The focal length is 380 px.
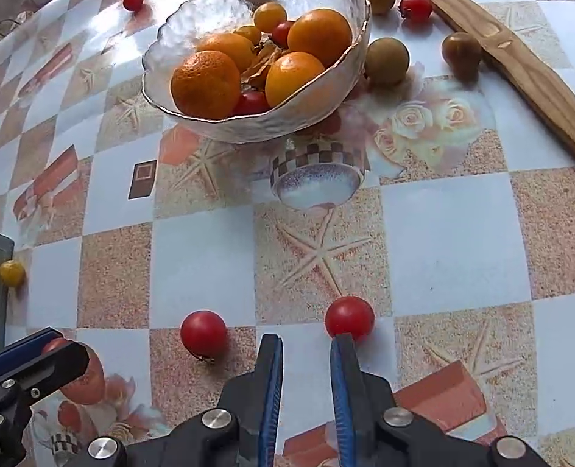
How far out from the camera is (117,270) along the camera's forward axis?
0.700ft

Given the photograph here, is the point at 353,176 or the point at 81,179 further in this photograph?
the point at 81,179

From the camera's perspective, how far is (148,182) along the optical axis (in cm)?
22.4

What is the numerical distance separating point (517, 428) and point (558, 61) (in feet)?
0.66

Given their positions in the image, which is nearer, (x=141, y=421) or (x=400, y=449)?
(x=400, y=449)

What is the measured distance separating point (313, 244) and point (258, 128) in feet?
0.20

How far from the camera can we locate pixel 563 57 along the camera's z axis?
0.16 metres

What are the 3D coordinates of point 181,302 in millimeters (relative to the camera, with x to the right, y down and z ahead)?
(-57, 37, 193)

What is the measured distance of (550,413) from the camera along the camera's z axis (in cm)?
12.2

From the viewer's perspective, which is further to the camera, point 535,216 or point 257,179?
point 257,179

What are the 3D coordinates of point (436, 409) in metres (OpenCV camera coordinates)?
(0.064, 0.076, 0.141)

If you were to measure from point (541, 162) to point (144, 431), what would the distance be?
257 mm

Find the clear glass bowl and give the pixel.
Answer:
[216,123]

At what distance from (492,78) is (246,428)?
204 millimetres

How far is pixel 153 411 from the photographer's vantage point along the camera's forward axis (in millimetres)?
181

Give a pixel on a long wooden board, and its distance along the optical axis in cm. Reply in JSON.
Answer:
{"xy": [557, 105], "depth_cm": 14.6}

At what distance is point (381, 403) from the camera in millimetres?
80

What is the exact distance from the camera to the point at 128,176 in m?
0.23

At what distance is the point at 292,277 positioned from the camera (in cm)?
17.8
